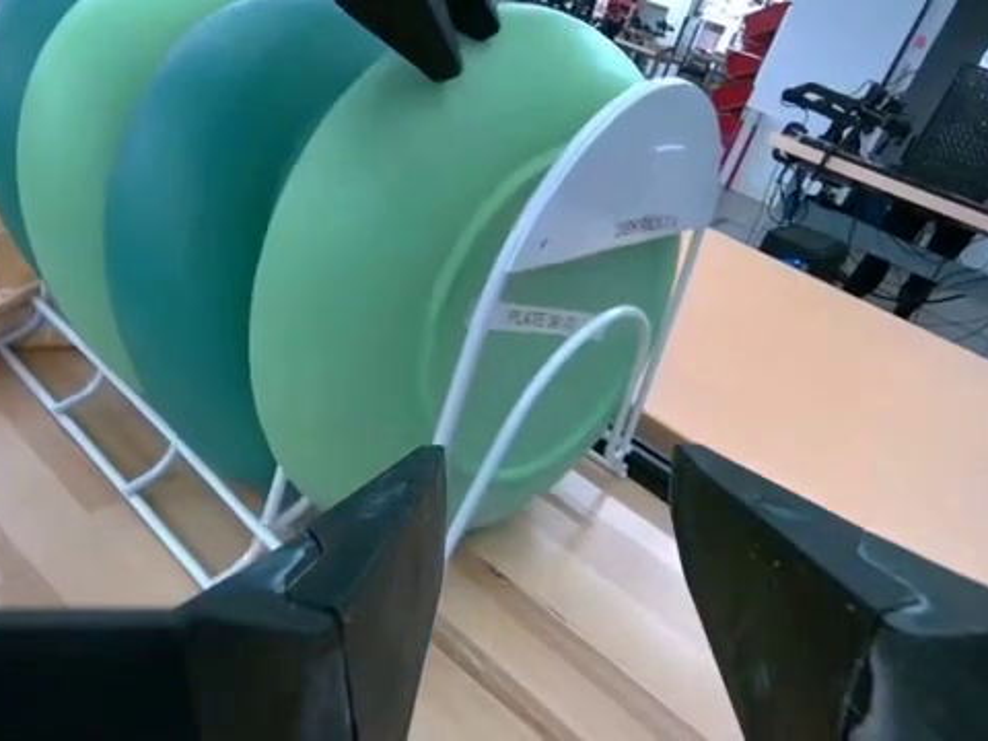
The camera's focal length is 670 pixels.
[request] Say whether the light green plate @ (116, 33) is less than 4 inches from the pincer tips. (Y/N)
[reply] N
